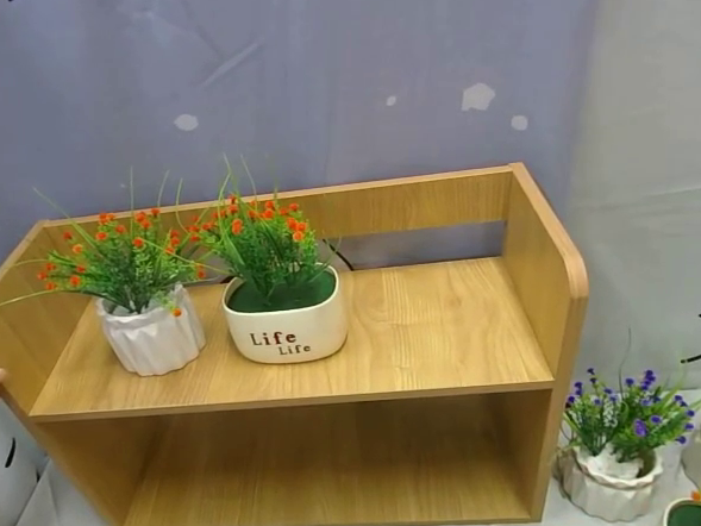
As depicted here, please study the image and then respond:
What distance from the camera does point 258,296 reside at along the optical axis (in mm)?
531

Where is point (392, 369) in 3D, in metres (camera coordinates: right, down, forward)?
(0.037, 0.107, 0.523)

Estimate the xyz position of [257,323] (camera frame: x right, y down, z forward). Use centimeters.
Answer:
(-8.4, 6.0, 51.4)

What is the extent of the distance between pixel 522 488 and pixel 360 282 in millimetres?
318

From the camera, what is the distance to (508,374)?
0.503 meters

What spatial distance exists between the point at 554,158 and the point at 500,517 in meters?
0.431

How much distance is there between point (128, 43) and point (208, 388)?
35.4 cm

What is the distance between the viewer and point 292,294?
1.750ft

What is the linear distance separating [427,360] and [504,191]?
0.666 feet

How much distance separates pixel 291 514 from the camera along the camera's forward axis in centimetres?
67.6

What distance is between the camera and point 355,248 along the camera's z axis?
2.119 ft

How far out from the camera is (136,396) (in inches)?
20.76

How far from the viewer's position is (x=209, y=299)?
2.083ft

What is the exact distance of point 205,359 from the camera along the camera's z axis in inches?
22.27

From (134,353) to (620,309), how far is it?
1.860 feet

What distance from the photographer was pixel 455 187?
58.8 cm

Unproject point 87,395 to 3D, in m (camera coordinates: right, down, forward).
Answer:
(-0.256, 0.143, 0.535)

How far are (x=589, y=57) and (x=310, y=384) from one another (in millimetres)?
401
